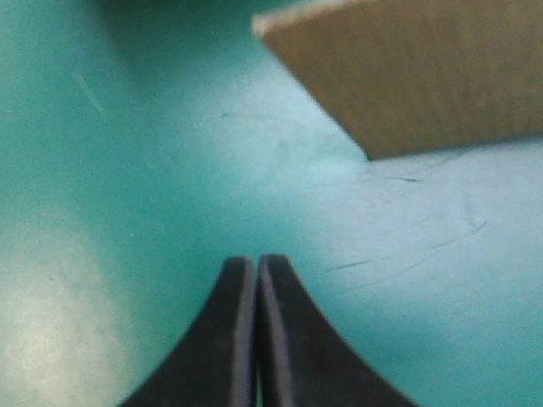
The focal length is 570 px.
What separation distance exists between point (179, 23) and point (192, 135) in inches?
1.50

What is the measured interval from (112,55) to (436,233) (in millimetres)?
121

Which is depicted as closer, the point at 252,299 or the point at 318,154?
the point at 252,299

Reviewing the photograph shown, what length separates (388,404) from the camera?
71mm

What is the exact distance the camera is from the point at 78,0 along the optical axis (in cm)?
18.8

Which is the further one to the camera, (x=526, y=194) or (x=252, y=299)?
(x=526, y=194)

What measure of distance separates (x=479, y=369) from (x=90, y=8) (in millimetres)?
170

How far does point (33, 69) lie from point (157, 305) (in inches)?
3.48

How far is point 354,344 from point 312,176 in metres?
0.054

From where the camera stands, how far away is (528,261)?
18.6 cm

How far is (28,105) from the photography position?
0.187m

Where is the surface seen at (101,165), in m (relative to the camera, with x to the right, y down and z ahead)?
(-0.056, -0.012, 0.187)

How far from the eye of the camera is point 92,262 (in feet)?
0.613

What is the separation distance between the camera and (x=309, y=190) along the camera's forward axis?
0.187 meters

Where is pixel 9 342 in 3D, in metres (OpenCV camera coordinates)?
(-0.083, 0.044, 0.186)

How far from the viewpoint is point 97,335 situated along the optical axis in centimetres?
18.6

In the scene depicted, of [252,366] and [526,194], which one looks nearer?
[252,366]

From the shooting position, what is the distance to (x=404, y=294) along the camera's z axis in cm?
18.6

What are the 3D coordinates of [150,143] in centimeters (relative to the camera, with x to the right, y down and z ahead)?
(-4.0, -2.0, 18.7)

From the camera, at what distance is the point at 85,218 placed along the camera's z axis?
187mm
